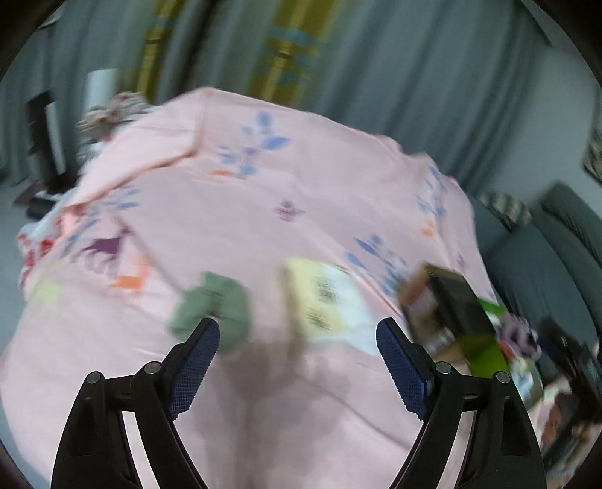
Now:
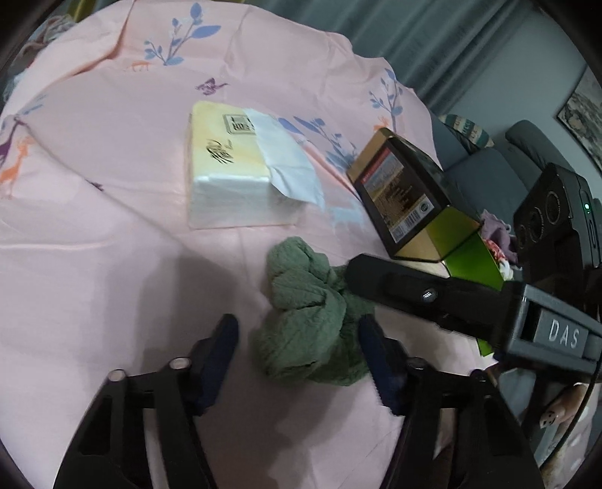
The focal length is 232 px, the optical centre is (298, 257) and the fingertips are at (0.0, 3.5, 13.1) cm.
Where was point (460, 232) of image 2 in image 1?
[475, 345]
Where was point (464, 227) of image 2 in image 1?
[481, 341]
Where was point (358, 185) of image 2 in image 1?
[405, 309]
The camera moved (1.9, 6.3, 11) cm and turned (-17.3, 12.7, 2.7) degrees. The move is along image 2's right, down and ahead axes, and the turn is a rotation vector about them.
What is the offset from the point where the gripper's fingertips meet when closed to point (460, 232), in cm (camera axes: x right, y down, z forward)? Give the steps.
Match in image 1: (475, 345)
Lens distortion: too large to triangulate
Depth ≈ 23.3 cm
Right of the camera ≈ 19.8 cm
Down from the camera ≈ -3.0 cm
From the fingertips = (right, down, depth) - fingertips = (19.8, -3.0, 23.3) - (0.0, 3.5, 13.1) = (19.8, -6.5, 10.2) cm
Would the fingertips close on that exact spot? no
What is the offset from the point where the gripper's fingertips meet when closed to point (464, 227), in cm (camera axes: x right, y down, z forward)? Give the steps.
Match in image 1: (481, 341)
Lens distortion: too large to triangulate
Depth ≈ 22.5 cm
Right of the camera ≈ 20.0 cm
Down from the camera ≈ -3.6 cm
From the fingertips = (right, down, depth) - fingertips = (20.0, -3.6, 22.5) - (0.0, 3.5, 13.1) = (20.0, -7.1, 9.4) cm
Would the fingertips close on that exact spot? no
